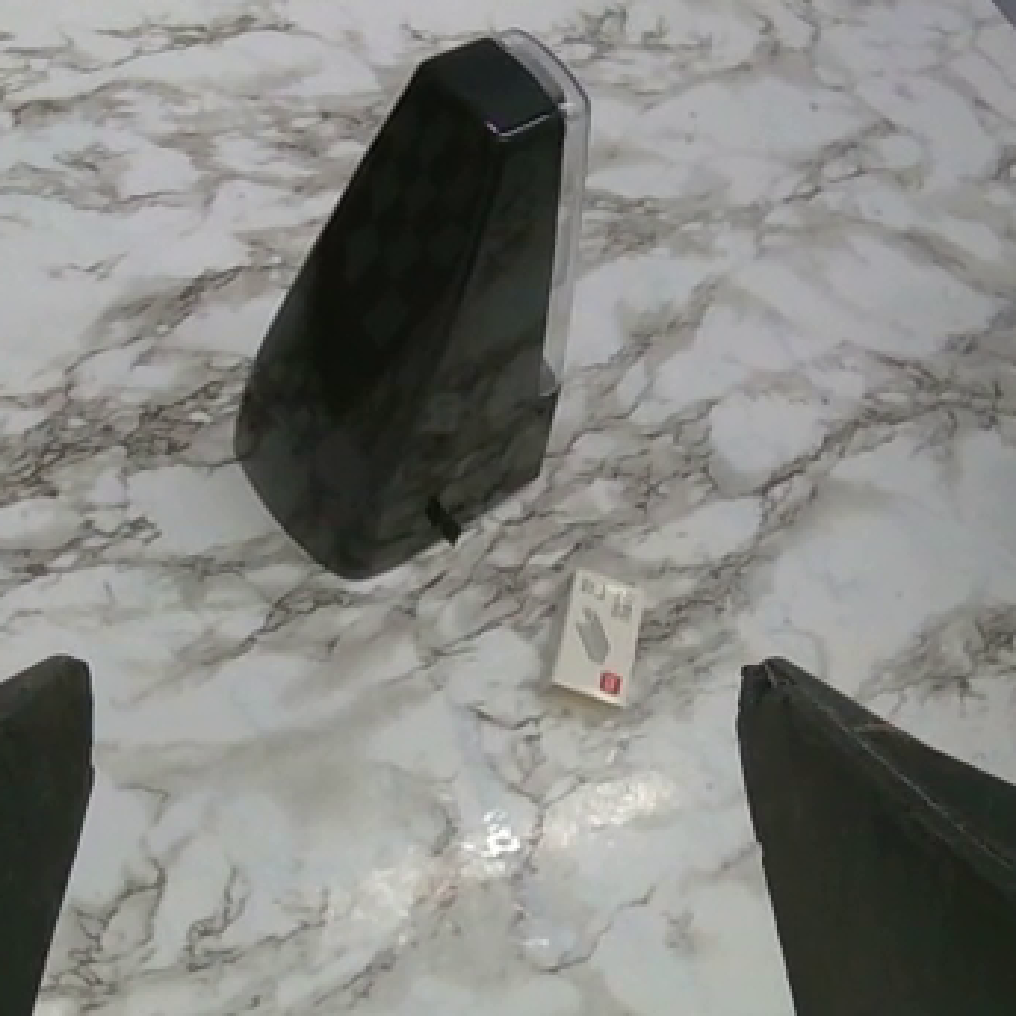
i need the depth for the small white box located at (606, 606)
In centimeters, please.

It's 46.7 centimeters away.

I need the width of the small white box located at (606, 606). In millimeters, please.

Looks like 30 millimeters.

